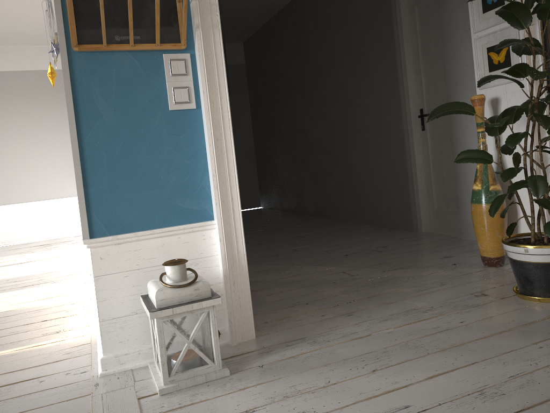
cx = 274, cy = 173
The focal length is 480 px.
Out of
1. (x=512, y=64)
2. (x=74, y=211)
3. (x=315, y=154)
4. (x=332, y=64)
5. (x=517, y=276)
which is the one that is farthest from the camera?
(x=74, y=211)

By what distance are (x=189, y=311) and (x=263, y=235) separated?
11.7 ft

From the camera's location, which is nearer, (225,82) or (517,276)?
(225,82)

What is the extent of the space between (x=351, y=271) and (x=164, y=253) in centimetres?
164

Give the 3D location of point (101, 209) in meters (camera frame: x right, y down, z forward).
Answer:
(-0.76, 0.16, 2.08)

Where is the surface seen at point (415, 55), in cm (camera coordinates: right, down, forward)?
(132, -111, 445)

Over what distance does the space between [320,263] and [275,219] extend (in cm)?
307

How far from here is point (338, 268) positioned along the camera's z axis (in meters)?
3.52

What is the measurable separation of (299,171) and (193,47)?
4.79 m

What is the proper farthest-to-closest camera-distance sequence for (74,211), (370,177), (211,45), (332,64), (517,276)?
(74,211) → (332,64) → (370,177) → (517,276) → (211,45)

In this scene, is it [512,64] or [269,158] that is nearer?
[512,64]

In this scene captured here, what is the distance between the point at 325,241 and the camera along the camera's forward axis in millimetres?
4639

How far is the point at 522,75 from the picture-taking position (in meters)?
2.43

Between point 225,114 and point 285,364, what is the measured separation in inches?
45.0

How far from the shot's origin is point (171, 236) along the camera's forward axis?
7.16 feet

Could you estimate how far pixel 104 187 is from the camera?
208 cm

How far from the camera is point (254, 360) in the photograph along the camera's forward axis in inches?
80.8

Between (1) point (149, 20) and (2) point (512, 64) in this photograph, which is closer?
(1) point (149, 20)

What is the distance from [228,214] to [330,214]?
13.3 ft

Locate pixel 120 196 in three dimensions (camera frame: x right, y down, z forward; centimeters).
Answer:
(-69, 10, 211)

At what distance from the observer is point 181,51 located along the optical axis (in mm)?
2213

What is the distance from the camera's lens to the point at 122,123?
2.11m

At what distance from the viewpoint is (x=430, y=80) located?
14.2 ft
